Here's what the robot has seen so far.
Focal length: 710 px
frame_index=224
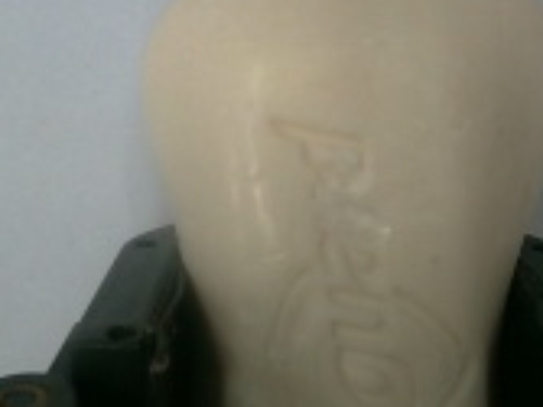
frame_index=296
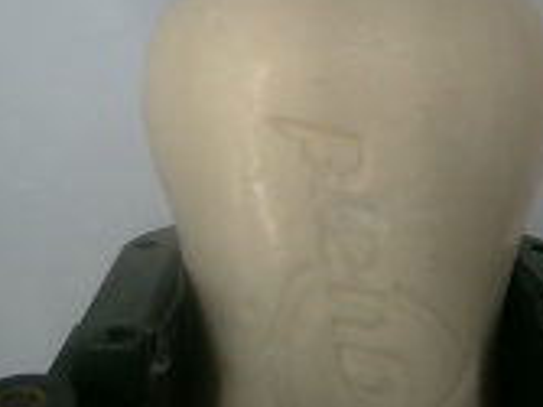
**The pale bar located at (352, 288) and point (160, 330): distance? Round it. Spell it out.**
Two centimetres.

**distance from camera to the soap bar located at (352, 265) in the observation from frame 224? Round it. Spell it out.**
Seven centimetres.

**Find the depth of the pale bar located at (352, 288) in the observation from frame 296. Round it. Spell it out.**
Seven centimetres.

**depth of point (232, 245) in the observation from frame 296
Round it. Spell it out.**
Seven centimetres.

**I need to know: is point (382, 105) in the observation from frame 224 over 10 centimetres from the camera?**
No.

